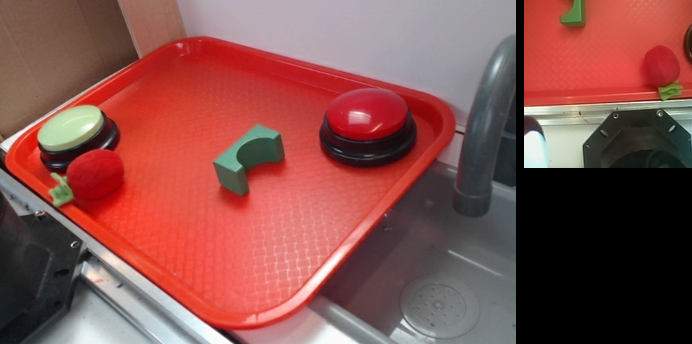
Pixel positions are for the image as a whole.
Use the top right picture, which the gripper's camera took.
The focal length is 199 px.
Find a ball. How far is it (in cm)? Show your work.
Position in the image: (662, 65)
Opposite edges: (653, 48), (668, 84)
Size in pixels = sqrt((668 - 653)^2 + (84 - 48)^2) = 39 px
True size: about 5.2 cm
Distance from the camera = focal length * true size / size in pixels = 199 * 5.2 / 39 = 26.5 cm
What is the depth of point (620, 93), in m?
0.276
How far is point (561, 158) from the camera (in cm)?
27.6
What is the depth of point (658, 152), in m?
0.196
